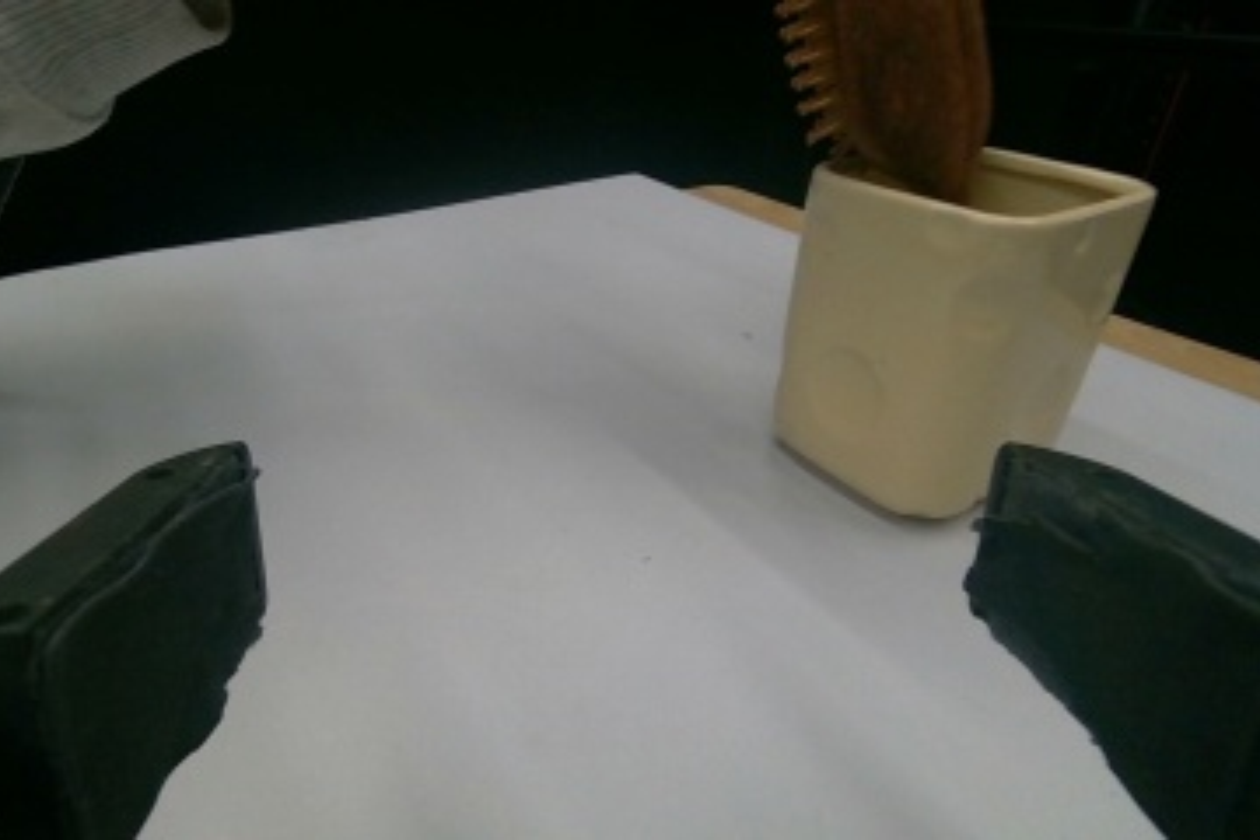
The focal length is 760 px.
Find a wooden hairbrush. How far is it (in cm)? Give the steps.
Location: (883, 57)
Endpoints: (803, 101), (988, 101)
Size in the image = 988 - 803 = 185 px
Physical size ≈ 5.6 cm
Depth = focal length × physical size / size in the image = 760 × 5.6 / 185 = 23.0 cm
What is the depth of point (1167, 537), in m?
0.068
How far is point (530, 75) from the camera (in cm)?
112.2
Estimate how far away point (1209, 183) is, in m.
1.510
